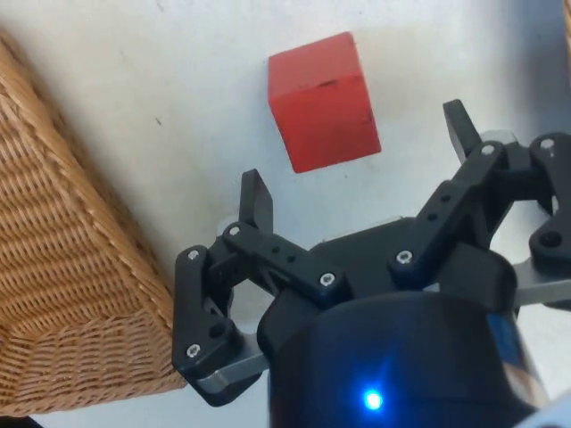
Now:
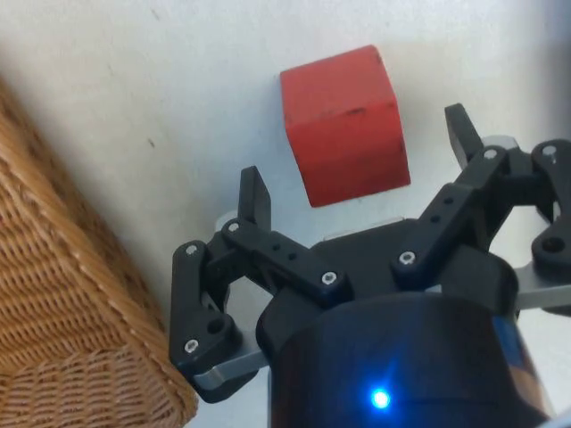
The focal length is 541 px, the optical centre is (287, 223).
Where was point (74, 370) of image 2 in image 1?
[92, 335]
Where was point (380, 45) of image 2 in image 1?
[354, 32]
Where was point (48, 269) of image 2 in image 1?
[69, 237]
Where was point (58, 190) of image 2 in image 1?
[77, 161]
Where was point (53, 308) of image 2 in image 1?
[73, 274]
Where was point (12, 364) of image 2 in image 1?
[36, 329]
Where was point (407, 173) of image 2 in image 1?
[377, 142]
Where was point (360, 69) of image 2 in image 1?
[336, 50]
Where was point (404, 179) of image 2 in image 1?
[375, 147]
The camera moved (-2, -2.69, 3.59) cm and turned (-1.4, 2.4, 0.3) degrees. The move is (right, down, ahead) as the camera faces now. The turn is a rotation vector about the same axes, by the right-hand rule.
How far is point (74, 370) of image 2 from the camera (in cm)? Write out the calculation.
In image 1: (92, 335)
Lens distortion: small
With the camera's turn undone = (92, 335) rotated by (1.4, -2.4, -0.3) degrees = (68, 324)
Shift in y = 324 - 370 = -46 px
Pixels from centre = 324 - 223 = 101 px
Depth = (focal length * move down - pixels from centre * move ahead) / shift = (541 * (-2.69) - 101 * 3.59) / (-46) = (-1455.29 - 362.59) / (-46) = -1817.88 / (-46) = 39.5 cm
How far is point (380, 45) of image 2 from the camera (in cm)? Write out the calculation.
In image 1: (354, 32)
Lens distortion: small
With the camera's turn undone = (354, 32) rotated by (1.4, -2.4, -0.3) degrees = (331, 18)
Shift in x = 331 - 380 = -49 px
Pixels from centre = 331 - 287 = 44 px
Depth = (focal length * move right - pixels from centre * move ahead) / shift = (541 * (-2) - 44 * 3.59) / (-49) = (-1082 - 157.96) / (-49) = -1239.96 / (-49) = 25.3 cm
